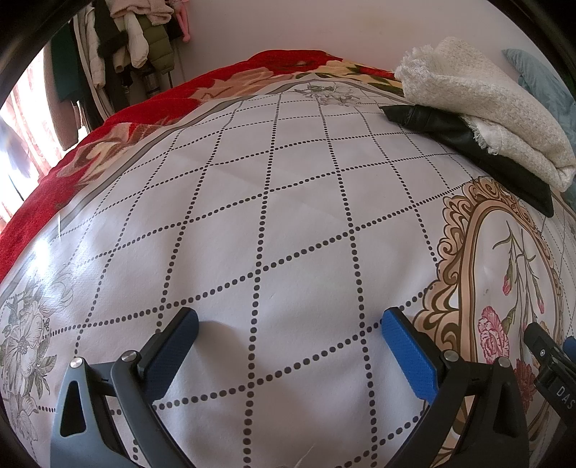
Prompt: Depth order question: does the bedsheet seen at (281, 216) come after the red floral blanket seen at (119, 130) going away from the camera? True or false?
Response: False

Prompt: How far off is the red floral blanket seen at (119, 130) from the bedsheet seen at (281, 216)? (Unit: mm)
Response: 304

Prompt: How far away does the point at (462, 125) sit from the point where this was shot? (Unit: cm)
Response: 18.1

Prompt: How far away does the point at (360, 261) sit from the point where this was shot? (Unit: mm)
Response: 121

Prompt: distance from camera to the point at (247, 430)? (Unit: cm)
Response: 6.8

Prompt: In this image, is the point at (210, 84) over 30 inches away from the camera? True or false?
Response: False

